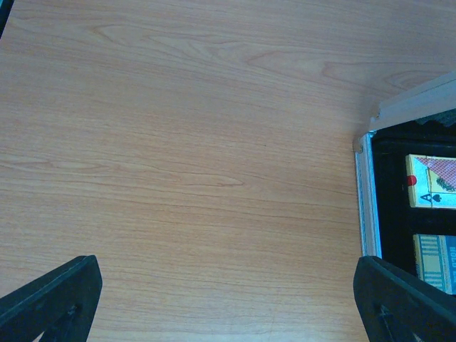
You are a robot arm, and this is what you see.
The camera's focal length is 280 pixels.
> If the robot turns its camera a little to the left, does the card deck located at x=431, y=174 move toward the middle of the view?
No.
> If this image were displayed mirrored, would the case lid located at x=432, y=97 show up on the left or right half?
Left.
> If you cut the photo in half but wanted to keep the case lid, which half would you keep, left or right?
Right.
